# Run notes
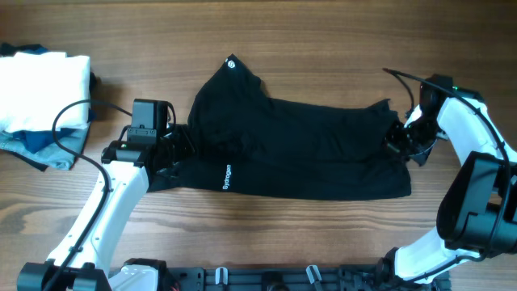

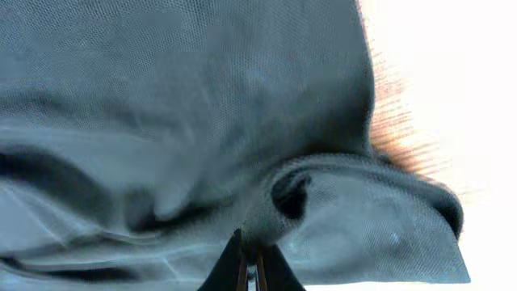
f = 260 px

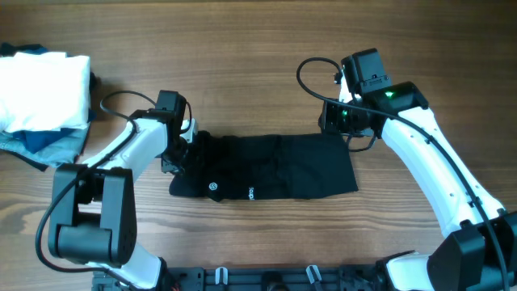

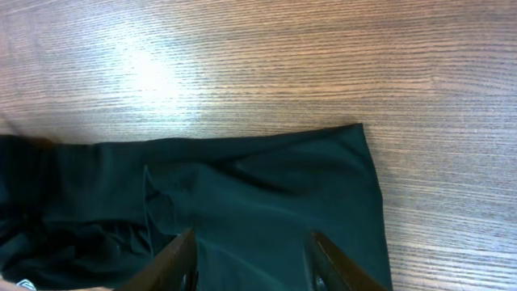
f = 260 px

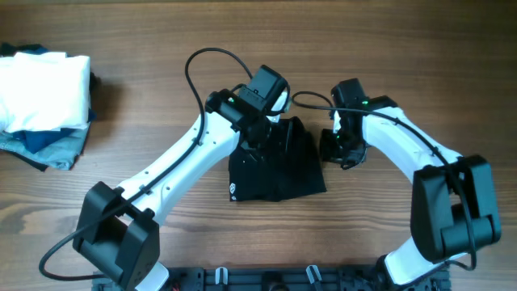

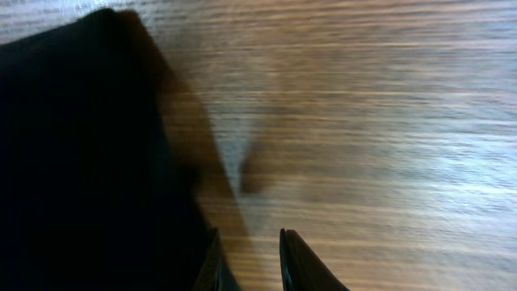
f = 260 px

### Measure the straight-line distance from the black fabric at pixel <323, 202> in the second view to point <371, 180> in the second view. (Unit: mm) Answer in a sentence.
That's roughly 23mm.

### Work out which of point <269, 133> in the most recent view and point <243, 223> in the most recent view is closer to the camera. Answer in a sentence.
Point <269, 133> in the most recent view is closer.

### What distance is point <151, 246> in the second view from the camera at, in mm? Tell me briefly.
About 155mm from the camera.

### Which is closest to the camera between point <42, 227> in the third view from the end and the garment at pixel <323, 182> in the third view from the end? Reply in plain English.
Closer: the garment at pixel <323, 182> in the third view from the end

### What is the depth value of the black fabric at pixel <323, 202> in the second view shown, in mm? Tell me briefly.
Depth: 118mm.

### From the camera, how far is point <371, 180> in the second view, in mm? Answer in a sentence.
I'd say 110mm.

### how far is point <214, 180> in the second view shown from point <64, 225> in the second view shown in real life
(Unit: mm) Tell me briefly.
107mm or so.

